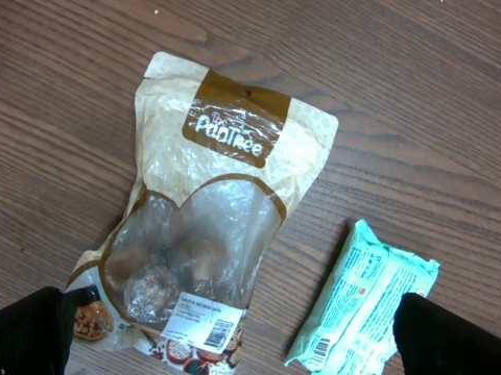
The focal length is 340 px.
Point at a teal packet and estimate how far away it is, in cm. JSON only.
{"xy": [344, 345], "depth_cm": 26.3}
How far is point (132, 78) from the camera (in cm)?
26.6
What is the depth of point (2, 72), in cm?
25.8
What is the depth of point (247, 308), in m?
0.250
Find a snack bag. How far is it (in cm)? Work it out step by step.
Position in the image: (235, 141)
Endpoints: (149, 354), (245, 86)
Apparent size = √((245 − 149)² + (354 − 86)²) = 285 px
Real size ≈ 20.8 cm
Depth = focal length × real size ÷ apparent size = 340 × 20.8 ÷ 285 = 24.8 cm
